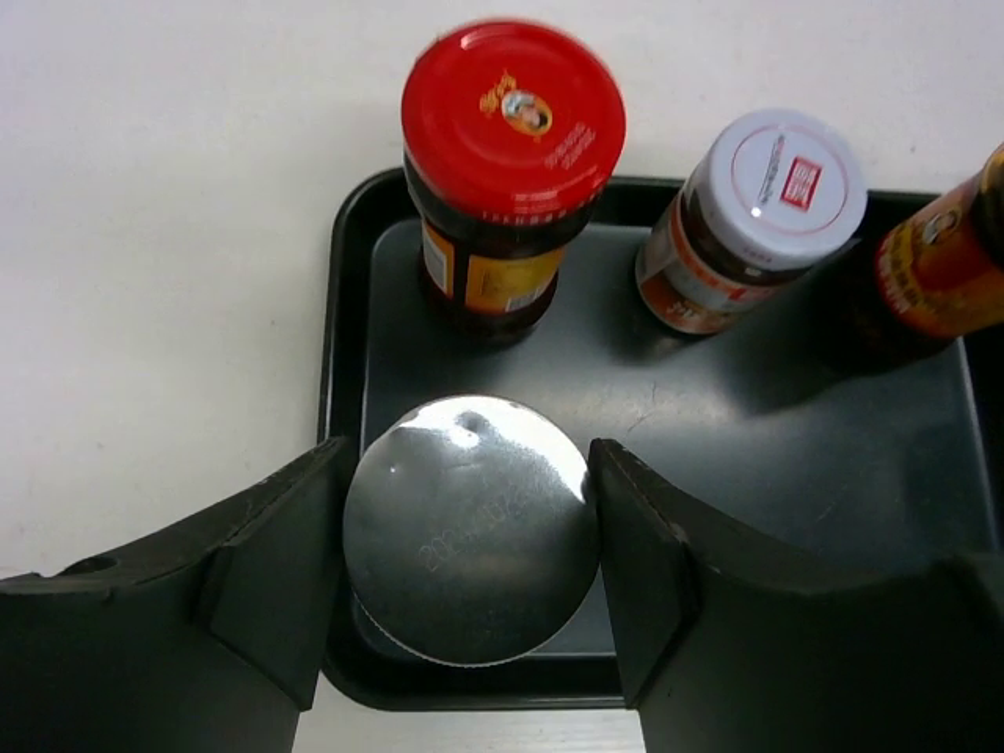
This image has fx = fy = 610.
the grey round lid aperture needed (metres) = 0.05
the black tray range from camera (metres) = 0.30
direct distance the grey round lid at pixel (472, 534)–the black tray at pixel (866, 471) (metres) = 0.26
